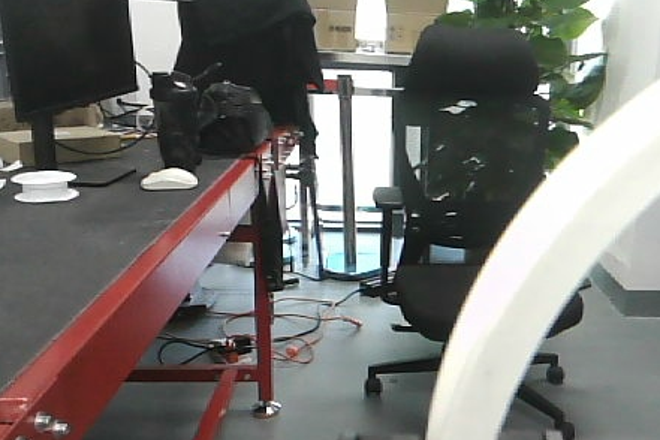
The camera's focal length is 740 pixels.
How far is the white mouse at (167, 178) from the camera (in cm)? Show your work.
Real size ≈ 10.3 cm
Endpoints: (142, 178), (196, 178)
Apparent size = 196 - 142 = 54 px
Depth = focal length × real size / apparent size = 740 × 10.3 / 54 = 141.1 cm
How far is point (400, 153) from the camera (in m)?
2.196
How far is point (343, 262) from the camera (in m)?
3.217
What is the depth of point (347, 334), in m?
2.640
